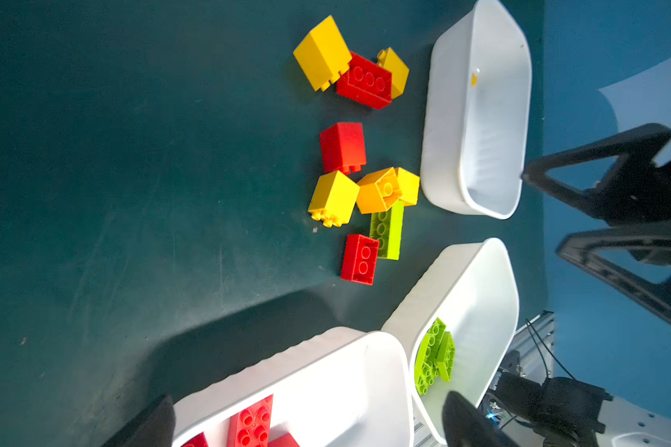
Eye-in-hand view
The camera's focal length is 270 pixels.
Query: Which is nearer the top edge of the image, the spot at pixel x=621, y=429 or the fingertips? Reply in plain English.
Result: The fingertips are closer to the top edge than the spot at pixel x=621, y=429.
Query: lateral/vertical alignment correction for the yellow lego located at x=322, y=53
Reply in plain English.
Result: To face the yellow lego located at x=322, y=53 head-on, the hand should translate 0.6 inches right and 5.0 inches up.
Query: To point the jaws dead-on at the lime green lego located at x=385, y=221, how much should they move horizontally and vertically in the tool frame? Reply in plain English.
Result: The sideways and vertical offset from the gripper's axis to the lime green lego located at x=385, y=221 is 3.6 inches right and 0.9 inches down.
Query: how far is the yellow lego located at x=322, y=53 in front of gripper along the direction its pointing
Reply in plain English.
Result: In the gripper's forward direction, the gap from the tips to the yellow lego located at x=322, y=53 measures 9.0 inches.
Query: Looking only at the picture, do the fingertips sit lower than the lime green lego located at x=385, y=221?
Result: Yes.
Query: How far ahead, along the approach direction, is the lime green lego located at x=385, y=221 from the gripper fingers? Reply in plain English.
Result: Along the gripper's pointing direction, the lime green lego located at x=385, y=221 lies ahead of the fingertips by 8.8 inches.
